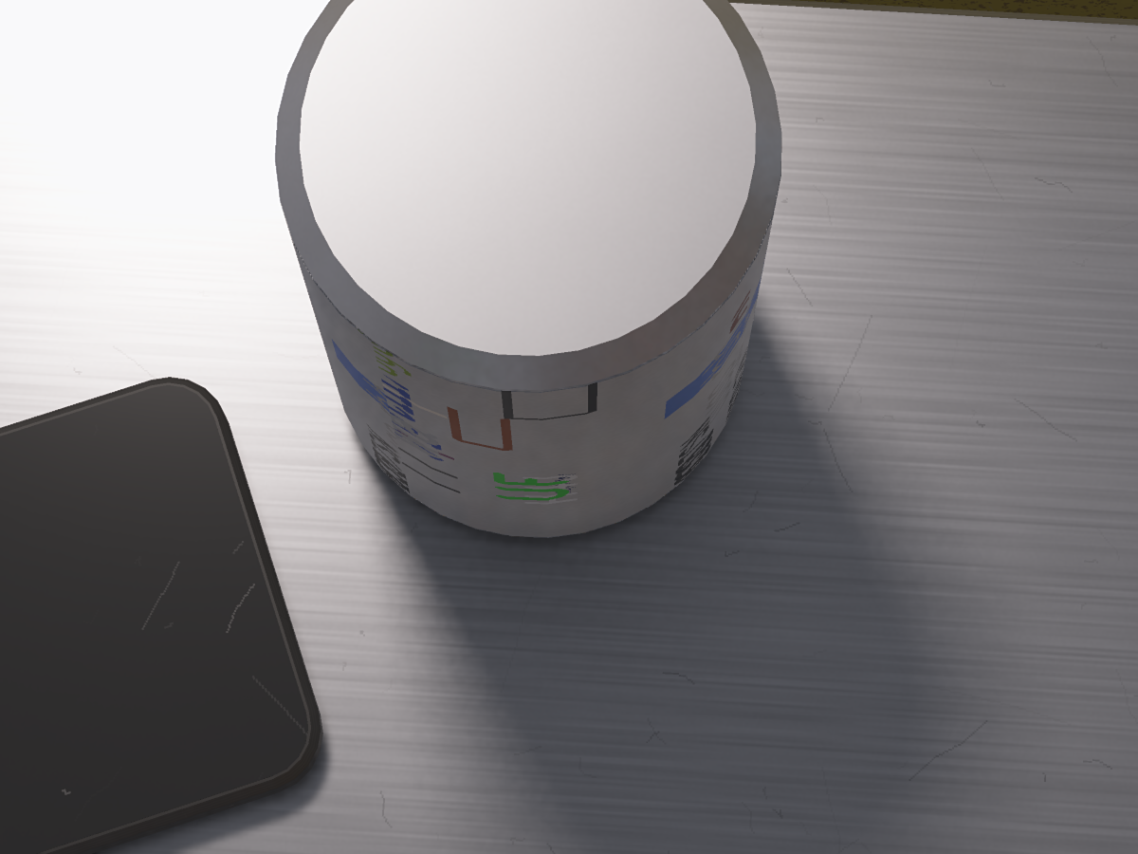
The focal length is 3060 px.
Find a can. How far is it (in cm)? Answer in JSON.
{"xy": [532, 242], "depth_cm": 43.8}
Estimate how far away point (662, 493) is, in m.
0.534
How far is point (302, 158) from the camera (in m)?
0.442
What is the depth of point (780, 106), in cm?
56.0
